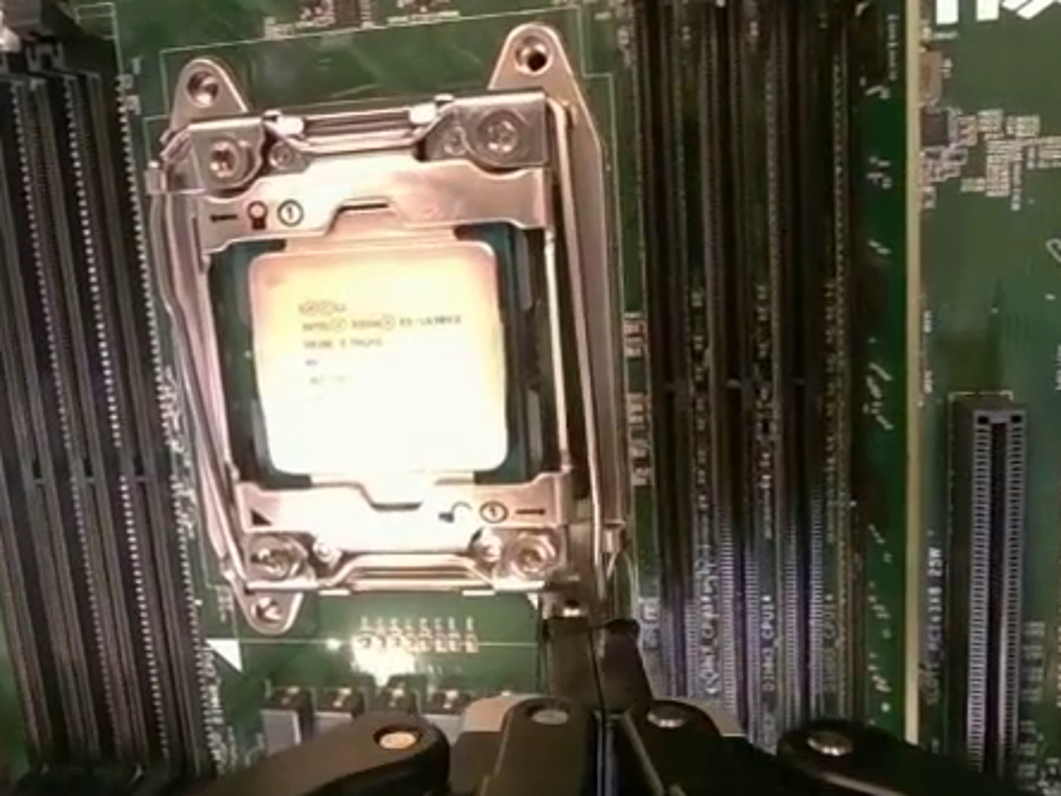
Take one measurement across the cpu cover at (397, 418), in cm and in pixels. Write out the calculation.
Real size ≈ 8.2 cm
Edges: (366, 106), (415, 591)
Size in pixels = sqrt((415 - 366)^2 + (591 - 106)^2) = 487 px
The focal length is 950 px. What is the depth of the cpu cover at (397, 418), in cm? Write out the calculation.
Distance from the camera = focal length * real size / size in pixels = 950 * 8.2 / 487 = 16.0 cm
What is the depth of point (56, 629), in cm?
18.2
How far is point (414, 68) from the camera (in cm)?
15.2
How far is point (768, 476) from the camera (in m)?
0.154
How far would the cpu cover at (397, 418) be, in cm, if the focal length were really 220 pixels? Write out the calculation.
Distance from the camera = focal length * real size / size in pixels = 220 * 8.2 / 487 = 3.7 cm
